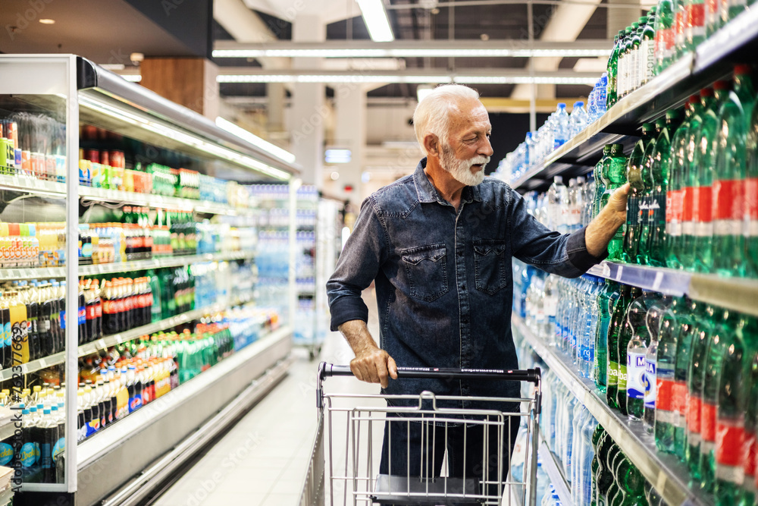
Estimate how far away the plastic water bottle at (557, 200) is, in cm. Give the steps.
Endpoints: (558, 175), (558, 231)
Real size ~ 28.9 cm
Size in the image = 231 - 175 = 56 px
Focal length ~ 620 px
Depth = focal length * real size / size in the image = 620 * 28.9 / 56 = 320.0 cm
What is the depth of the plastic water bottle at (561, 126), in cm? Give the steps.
Endpoints: (561, 102), (561, 145)
Real size ~ 23.0 cm
Size in the image = 145 - 102 = 43 px
Depth = focal length * real size / size in the image = 620 * 23.0 / 43 = 331.6 cm
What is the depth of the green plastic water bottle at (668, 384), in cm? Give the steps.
Endpoints: (676, 297), (661, 451)
Real size ~ 37.2 cm
Size in the image = sqrt((676 - 661)**2 + (451 - 297)**2) = 155 px
Depth = focal length * real size / size in the image = 620 * 37.2 / 155 = 148.8 cm
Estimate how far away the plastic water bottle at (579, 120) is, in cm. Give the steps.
Endpoints: (581, 101), (569, 139)
Real size ~ 21.4 cm
Size in the image = sqrt((581 - 569)**2 + (139 - 101)**2) = 40 px
Depth = focal length * real size / size in the image = 620 * 21.4 / 40 = 331.7 cm
